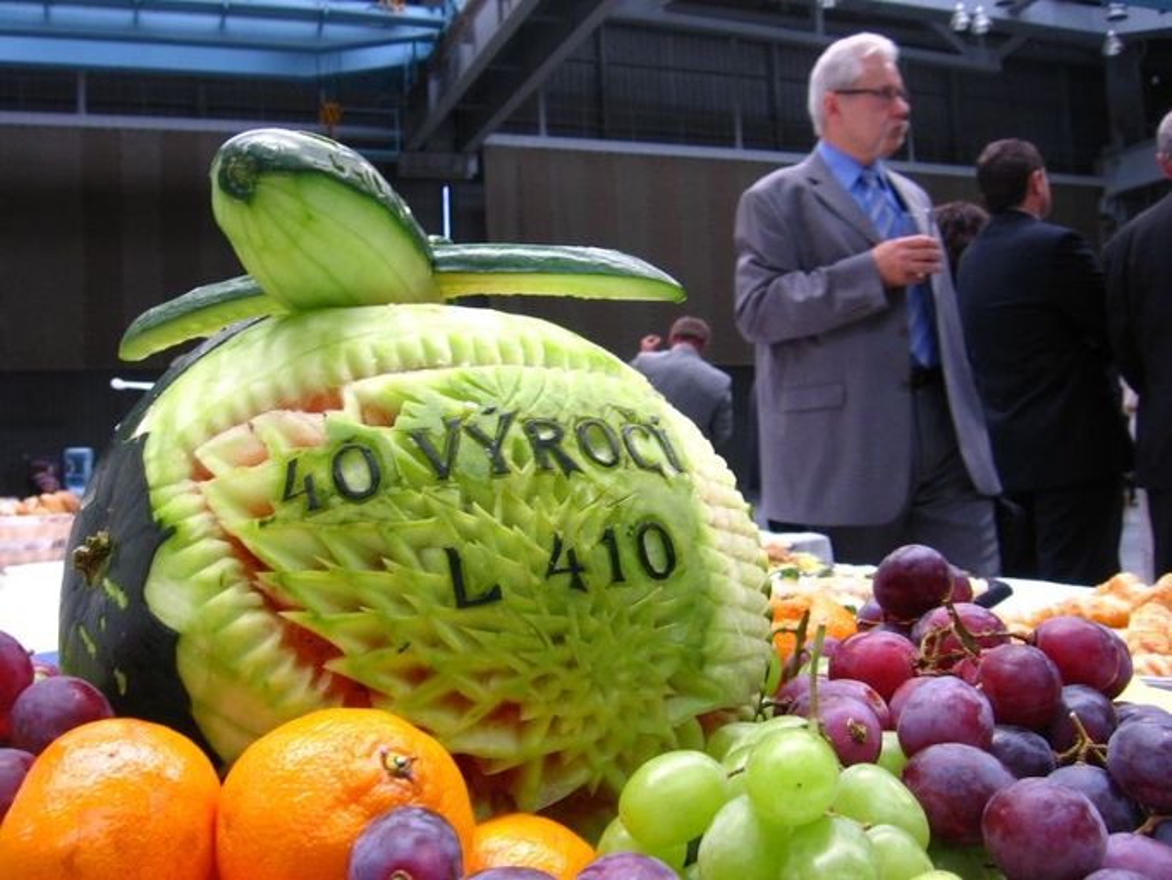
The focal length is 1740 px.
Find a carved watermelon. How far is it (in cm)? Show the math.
Position in the image: (416, 540)
Edge pixels: (86, 499), (762, 592)
Span in pixels = sqrt((762 - 86)^2 + (592 - 499)^2) = 682 px
True span: about 28.0 cm
Depth = focal length * true span / span in pixels = 1740 * 28.0 / 682 = 71.4 cm
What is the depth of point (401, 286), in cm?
79.3
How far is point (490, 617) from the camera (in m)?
0.697
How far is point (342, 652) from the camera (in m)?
0.702
